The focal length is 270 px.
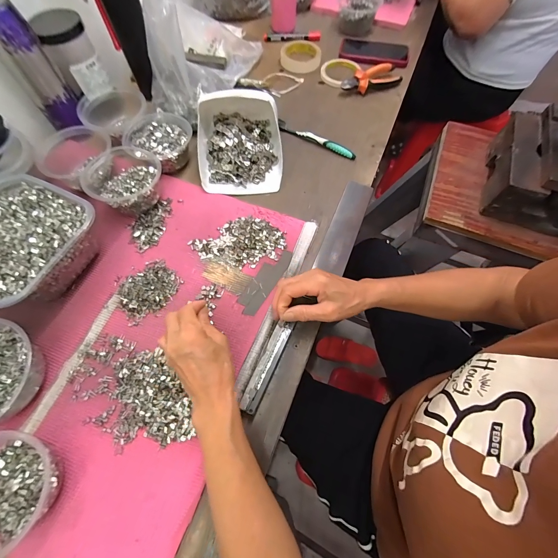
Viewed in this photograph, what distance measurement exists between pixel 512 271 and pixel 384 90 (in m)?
0.492

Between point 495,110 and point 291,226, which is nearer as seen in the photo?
point 291,226

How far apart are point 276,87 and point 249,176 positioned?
0.965ft

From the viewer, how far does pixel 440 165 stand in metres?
0.580

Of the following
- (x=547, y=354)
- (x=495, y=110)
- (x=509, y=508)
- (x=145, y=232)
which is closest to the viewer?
(x=509, y=508)

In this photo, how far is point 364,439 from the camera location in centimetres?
49.6

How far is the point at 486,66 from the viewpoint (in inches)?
31.95

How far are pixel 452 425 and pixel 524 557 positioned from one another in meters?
0.115

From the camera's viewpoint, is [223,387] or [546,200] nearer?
[223,387]

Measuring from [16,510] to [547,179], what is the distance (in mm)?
826

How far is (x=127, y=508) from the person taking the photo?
1.001 feet

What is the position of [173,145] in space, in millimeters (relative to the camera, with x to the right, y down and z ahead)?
(-189, -239, 485)

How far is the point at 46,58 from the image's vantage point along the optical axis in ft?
1.483

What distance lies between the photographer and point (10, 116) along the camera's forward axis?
0.476 metres

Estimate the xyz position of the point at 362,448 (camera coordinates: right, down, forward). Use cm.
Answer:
(15.0, 30.4, 48.6)

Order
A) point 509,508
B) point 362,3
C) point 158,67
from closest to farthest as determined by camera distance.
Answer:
point 509,508 → point 158,67 → point 362,3

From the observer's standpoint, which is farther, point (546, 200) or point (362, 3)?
point (362, 3)

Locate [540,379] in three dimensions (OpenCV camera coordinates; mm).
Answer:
(235, 90, 245)

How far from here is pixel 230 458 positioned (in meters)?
0.265

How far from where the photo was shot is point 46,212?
39.0 centimetres

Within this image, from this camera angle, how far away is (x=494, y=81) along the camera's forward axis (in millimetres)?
837

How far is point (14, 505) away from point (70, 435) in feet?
0.228

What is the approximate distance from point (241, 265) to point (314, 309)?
0.480 ft
